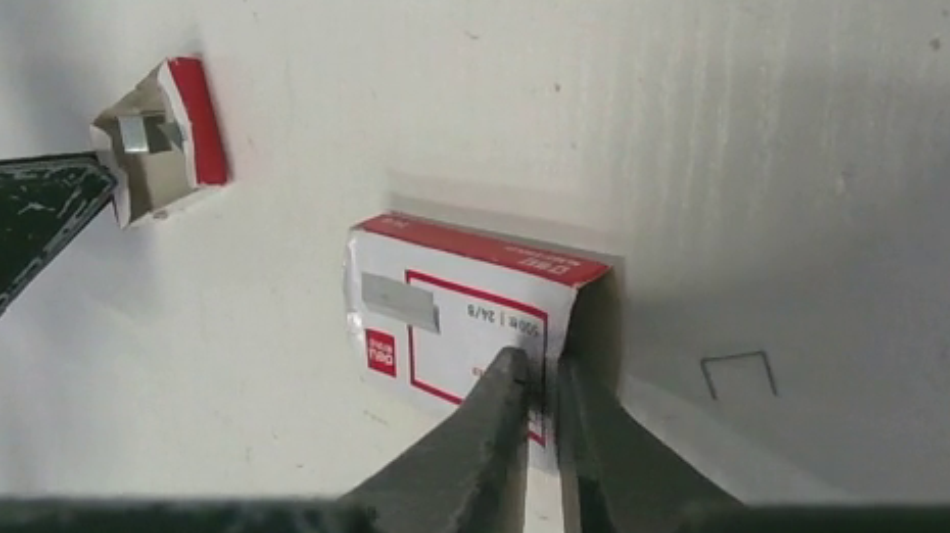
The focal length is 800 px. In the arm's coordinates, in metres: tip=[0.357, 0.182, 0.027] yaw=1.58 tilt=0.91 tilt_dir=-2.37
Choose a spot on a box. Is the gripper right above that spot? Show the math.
Box: at (160, 137)
Spot straight below the gripper: (542, 365)
Error right in the image ≈ -0.157 m
Error up in the image ≈ 0.030 m
Image right, in the arm's axes = (cos(yaw), sin(yaw)) = (cos(1.58), sin(1.58)) = (-0.009, 1.000)
Image up, in the arm's axes = (-sin(yaw), cos(yaw)) = (-1.000, -0.009)
Move = error right × image right + error up × image up = -0.157 × (-0.009, 1.000) + 0.030 × (-1.000, -0.009) = (-0.029, -0.157) m
Goal = tip + move = (0.357, 0.182) + (-0.029, -0.157) = (0.328, 0.025) m
Distance to move = √((-0.029)² + (-0.157)²) = 0.160 m
Lined up (within 0.02 m)? 0.160 ≥ 0.02, so no
